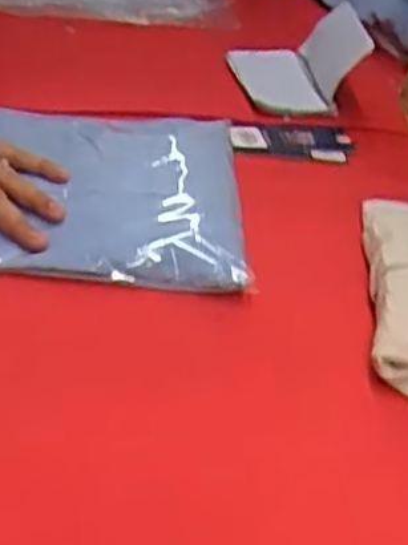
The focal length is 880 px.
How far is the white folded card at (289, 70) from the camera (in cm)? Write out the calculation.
Endpoints: (247, 97), (374, 42)
Physical size ~ 15.3 cm
Apparent size = sqrt((374 - 247)**2 + (97 - 42)**2) = 138 px
Depth = focal length * physical size / apparent size = 880 * 15.3 / 138 = 97.6 cm
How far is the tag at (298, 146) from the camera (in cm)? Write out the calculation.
Endpoints: (228, 132), (353, 147)
Physical size ~ 11.7 cm
Apparent size = sqrt((353 - 228)**2 + (147 - 132)**2) = 126 px
Depth = focal length * physical size / apparent size = 880 * 11.7 / 126 = 81.7 cm
